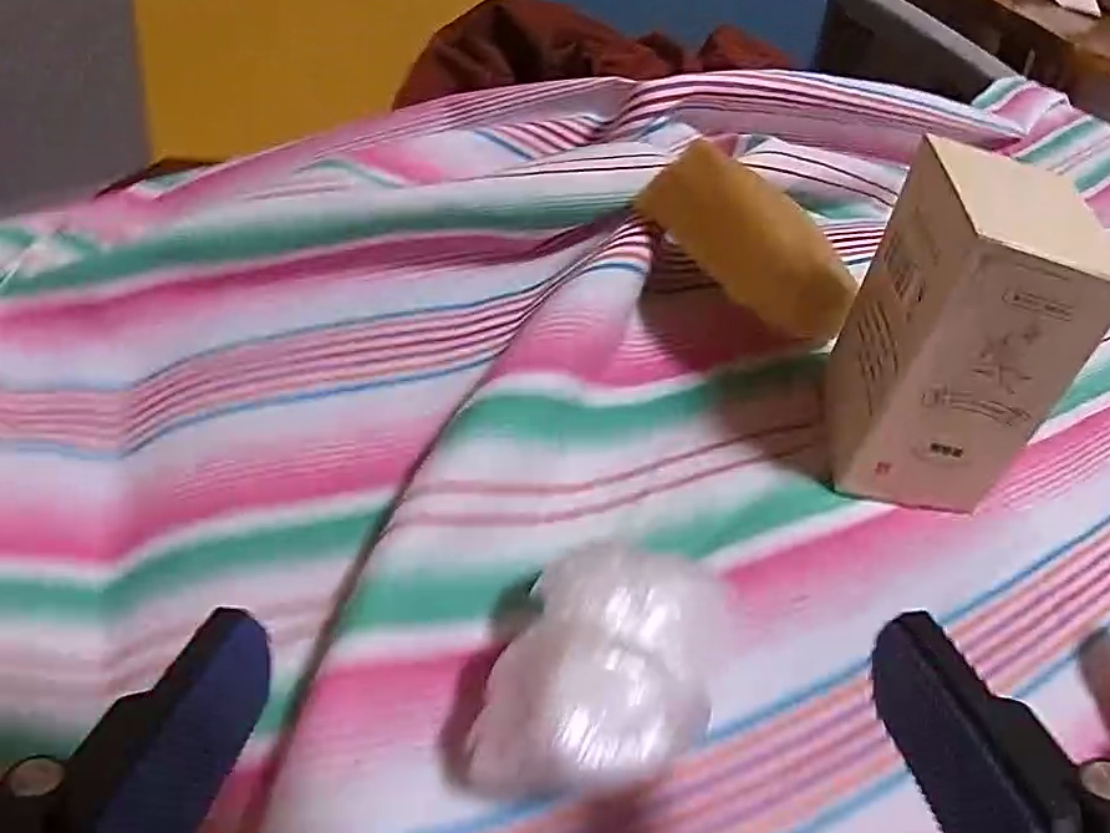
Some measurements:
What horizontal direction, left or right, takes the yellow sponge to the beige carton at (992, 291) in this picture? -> Right
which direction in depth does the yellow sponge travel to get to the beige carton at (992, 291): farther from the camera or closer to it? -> Closer
